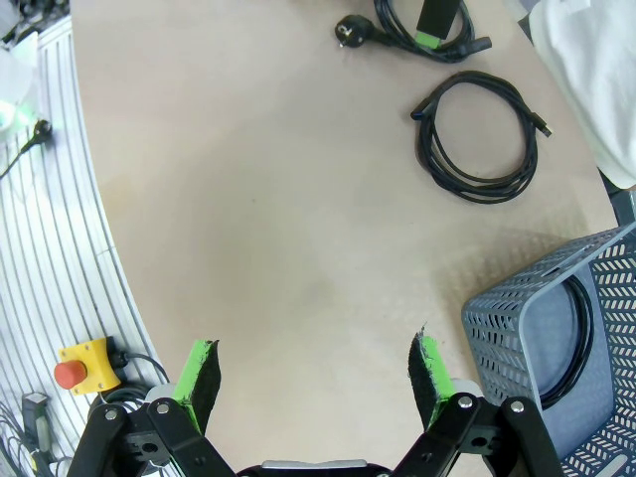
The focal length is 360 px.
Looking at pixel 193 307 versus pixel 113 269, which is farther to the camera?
pixel 113 269

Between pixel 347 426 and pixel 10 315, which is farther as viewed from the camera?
pixel 10 315

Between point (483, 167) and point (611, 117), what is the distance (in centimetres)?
21.0

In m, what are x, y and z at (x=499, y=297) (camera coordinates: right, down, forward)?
(0.165, 0.046, 0.298)

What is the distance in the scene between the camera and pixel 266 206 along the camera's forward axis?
354 mm

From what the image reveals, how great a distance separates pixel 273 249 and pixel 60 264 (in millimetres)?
391

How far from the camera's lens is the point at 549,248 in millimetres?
370

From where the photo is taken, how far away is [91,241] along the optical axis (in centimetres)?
47.9

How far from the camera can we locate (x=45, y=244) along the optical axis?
18.55 inches

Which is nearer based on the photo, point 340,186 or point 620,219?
point 340,186

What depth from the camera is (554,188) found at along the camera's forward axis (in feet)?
1.235

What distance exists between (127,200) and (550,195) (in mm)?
490

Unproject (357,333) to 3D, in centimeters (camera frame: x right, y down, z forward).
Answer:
(3.8, 8.6, 35.0)

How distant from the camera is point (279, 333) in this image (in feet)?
1.132

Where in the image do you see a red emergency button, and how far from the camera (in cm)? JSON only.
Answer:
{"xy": [75, 370], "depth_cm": 38.1}

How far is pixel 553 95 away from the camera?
0.389 m

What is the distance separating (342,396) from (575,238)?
13.52 inches

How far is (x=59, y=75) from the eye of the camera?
49.4 cm
